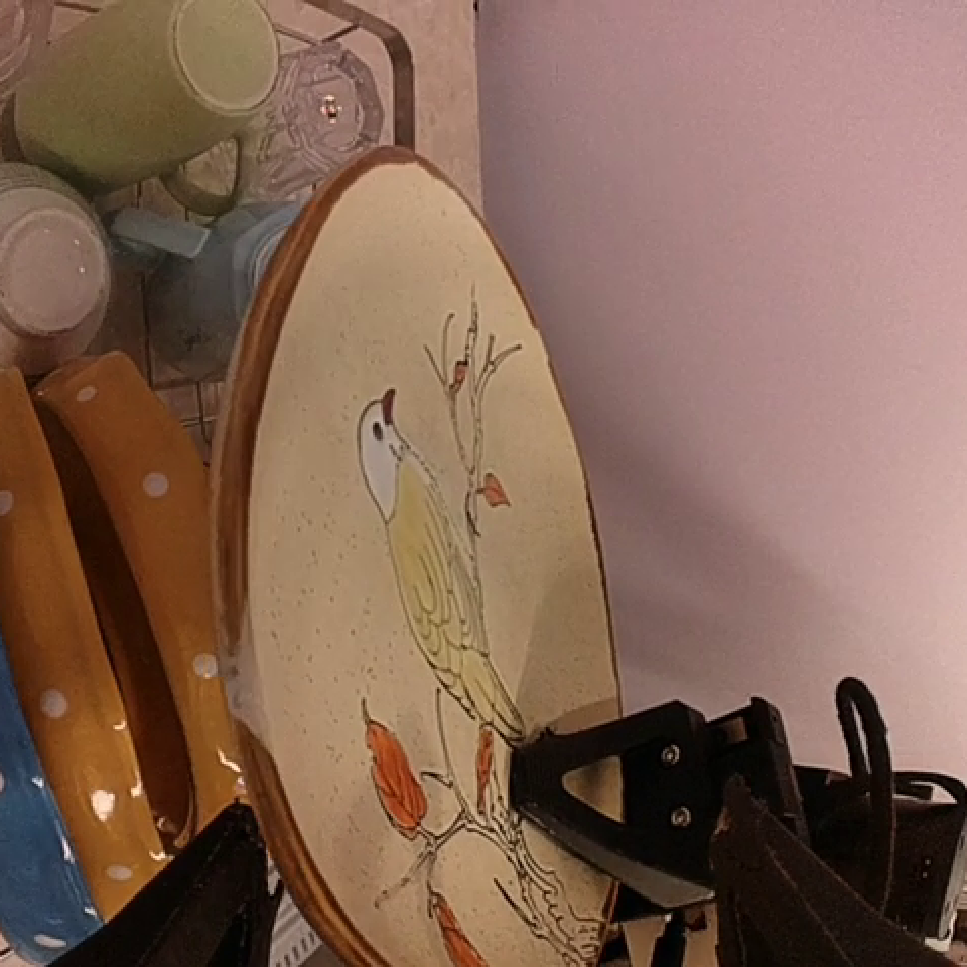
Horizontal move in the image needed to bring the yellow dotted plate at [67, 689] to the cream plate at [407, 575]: right.
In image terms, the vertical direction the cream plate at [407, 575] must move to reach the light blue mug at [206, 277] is up.
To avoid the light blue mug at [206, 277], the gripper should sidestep right.
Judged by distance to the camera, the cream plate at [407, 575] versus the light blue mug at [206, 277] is closer.
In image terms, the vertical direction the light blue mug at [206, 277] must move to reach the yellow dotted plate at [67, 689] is down.
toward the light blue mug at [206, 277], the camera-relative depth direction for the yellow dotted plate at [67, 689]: farther
